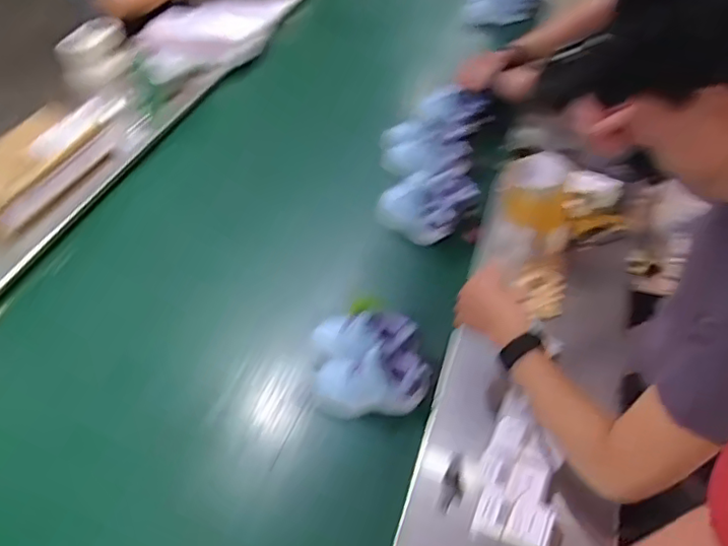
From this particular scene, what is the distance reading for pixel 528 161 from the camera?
101.7cm

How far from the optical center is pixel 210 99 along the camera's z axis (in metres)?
1.823

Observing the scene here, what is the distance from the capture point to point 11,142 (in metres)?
1.112

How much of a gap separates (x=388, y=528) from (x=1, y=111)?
6.375 ft

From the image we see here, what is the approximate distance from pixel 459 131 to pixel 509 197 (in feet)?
1.001

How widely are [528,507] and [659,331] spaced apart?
0.246m

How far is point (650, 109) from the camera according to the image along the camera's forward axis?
1.888 ft

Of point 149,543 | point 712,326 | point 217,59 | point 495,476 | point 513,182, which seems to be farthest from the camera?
point 217,59

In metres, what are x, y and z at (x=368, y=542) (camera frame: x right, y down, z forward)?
(0.008, 0.533, 1.226)

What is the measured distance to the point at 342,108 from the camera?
191.3cm

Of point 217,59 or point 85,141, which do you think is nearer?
point 85,141

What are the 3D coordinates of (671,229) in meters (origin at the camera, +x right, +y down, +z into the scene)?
(0.563, -0.079, 1.127)

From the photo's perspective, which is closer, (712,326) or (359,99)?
(712,326)

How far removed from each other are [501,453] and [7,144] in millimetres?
979

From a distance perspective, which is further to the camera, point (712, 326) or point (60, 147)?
point (60, 147)

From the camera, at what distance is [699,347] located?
52.0 centimetres

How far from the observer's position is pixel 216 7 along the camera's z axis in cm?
158.4

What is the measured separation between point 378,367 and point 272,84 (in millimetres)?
1248

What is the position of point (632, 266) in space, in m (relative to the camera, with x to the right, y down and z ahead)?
(0.507, -0.012, 1.166)

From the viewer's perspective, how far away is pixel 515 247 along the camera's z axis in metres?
1.066

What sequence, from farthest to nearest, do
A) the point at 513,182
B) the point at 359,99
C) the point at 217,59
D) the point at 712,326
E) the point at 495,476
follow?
the point at 359,99 → the point at 217,59 → the point at 513,182 → the point at 495,476 → the point at 712,326

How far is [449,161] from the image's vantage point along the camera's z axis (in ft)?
4.033

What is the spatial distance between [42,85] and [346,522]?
1789mm
